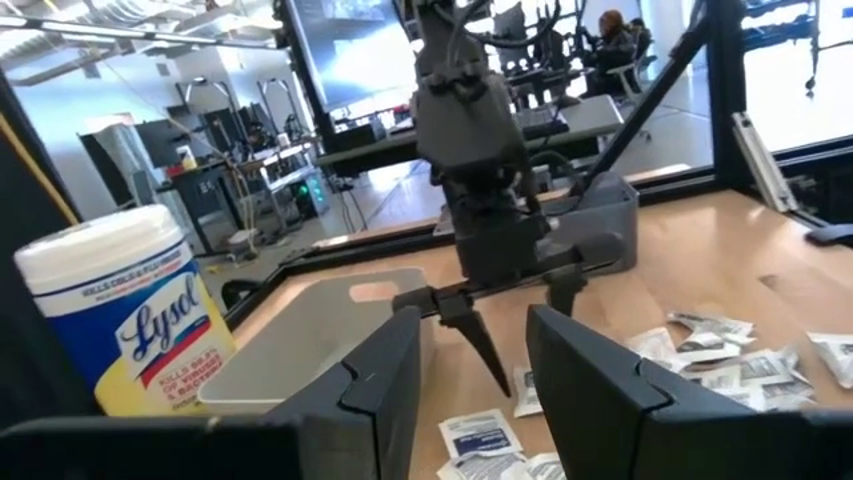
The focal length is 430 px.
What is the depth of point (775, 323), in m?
0.334
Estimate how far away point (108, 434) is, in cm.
3.5
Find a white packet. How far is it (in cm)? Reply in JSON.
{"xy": [477, 432], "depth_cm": 30.7}
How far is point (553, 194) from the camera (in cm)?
74.2
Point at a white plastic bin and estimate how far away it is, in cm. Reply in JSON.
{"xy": [327, 322], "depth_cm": 46.5}
